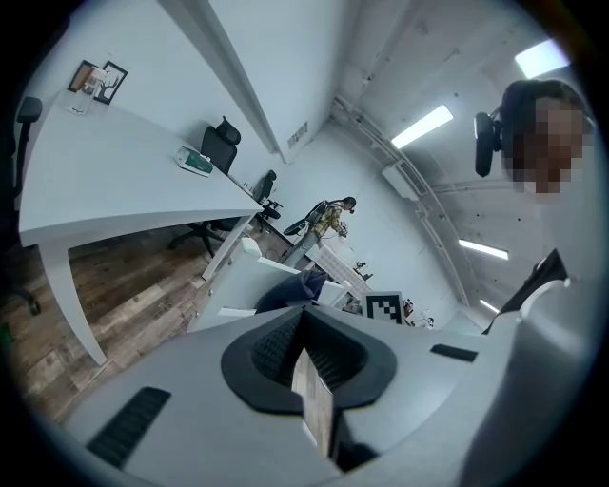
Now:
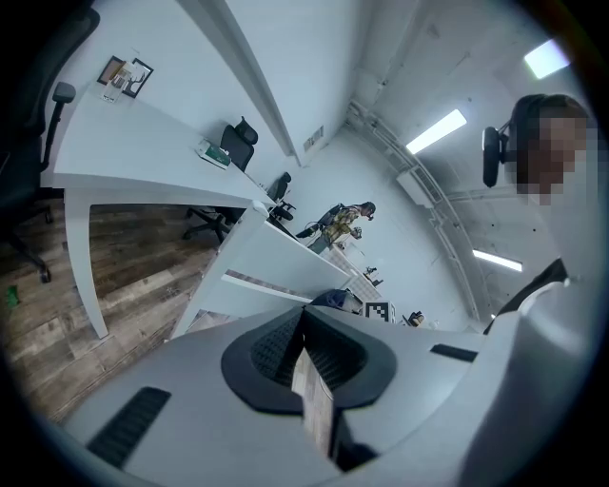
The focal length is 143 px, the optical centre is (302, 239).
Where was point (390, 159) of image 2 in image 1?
[375, 153]
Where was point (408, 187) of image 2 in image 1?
[394, 181]
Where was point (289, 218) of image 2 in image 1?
[276, 216]
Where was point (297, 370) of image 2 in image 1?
[297, 370]
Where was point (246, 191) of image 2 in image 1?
[232, 200]
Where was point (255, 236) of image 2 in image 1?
[249, 274]
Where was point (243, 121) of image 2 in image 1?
[224, 121]
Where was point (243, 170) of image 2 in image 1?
[226, 173]
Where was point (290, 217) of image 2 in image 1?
[277, 215]
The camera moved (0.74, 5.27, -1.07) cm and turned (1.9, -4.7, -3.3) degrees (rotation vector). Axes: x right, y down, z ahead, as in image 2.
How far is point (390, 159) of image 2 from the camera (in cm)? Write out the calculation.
Same point in image 1: (375, 153)
Lens distortion: too large to triangulate
Estimated depth ≈ 271.1 cm
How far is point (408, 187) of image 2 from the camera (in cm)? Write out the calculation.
Same point in image 1: (394, 181)
Lens distortion: too large to triangulate
Estimated depth ≈ 255.0 cm
